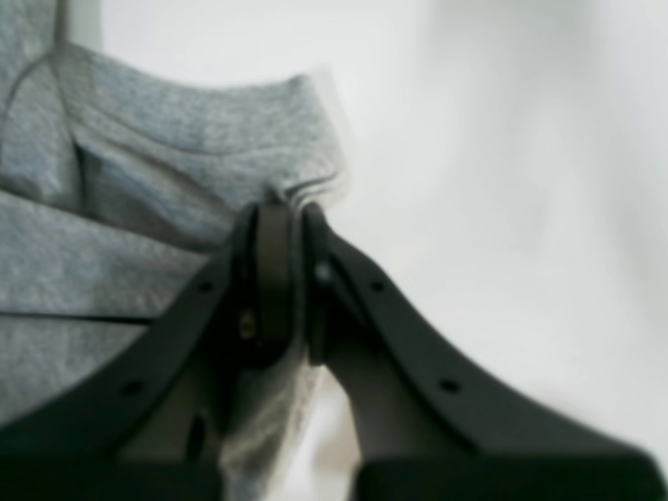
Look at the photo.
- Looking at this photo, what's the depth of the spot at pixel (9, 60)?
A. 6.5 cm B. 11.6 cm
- B. 11.6 cm
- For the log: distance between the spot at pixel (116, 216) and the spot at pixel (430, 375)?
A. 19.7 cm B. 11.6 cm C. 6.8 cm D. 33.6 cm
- B. 11.6 cm
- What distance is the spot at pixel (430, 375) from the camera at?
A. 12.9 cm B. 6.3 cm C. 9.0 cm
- B. 6.3 cm
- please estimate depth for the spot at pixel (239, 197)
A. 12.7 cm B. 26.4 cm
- A. 12.7 cm
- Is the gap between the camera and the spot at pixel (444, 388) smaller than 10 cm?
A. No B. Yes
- B. Yes
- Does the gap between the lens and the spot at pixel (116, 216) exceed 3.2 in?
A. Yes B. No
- A. Yes
